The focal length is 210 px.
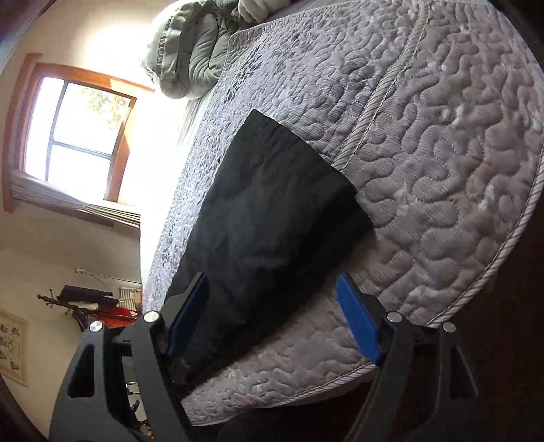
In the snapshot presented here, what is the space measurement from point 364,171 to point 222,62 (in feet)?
2.732

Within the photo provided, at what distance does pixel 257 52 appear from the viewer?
412 mm

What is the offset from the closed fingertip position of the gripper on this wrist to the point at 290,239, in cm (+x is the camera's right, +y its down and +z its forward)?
(1.4, -2.3, 4.4)

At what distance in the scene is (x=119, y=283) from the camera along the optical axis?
7.630 ft

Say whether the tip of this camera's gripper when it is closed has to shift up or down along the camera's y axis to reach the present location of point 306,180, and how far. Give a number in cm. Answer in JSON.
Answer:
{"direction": "up", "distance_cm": 7.3}

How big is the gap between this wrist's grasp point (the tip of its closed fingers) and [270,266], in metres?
0.056

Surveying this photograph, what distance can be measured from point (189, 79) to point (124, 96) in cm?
143.7

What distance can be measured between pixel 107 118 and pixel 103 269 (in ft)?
6.632

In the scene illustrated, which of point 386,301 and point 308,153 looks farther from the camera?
point 308,153

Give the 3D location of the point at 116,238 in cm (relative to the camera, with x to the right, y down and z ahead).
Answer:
(-202.0, 19.7, 215.1)

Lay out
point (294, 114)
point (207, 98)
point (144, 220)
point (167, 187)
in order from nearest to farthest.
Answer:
1. point (294, 114)
2. point (207, 98)
3. point (167, 187)
4. point (144, 220)

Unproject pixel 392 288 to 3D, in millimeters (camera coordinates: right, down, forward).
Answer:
(87, 47, 129)

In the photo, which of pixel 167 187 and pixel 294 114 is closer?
pixel 294 114

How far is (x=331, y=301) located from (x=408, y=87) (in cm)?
20.4

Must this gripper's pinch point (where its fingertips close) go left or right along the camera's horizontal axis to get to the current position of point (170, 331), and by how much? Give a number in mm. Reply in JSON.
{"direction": "left", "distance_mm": 41}

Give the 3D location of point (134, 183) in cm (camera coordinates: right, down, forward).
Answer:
(-152.9, -44.0, 190.9)

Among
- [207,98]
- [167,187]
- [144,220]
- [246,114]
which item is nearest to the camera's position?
[246,114]

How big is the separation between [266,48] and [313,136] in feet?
1.265

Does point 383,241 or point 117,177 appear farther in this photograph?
point 117,177

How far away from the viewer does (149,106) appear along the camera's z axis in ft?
5.059

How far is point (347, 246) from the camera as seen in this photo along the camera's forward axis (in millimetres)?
159

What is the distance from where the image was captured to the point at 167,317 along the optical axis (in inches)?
2.91

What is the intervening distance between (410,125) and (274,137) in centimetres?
14.3

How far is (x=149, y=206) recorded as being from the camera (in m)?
1.418

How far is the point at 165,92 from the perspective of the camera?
0.723 metres

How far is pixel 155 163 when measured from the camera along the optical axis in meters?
1.907

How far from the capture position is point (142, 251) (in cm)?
125.8
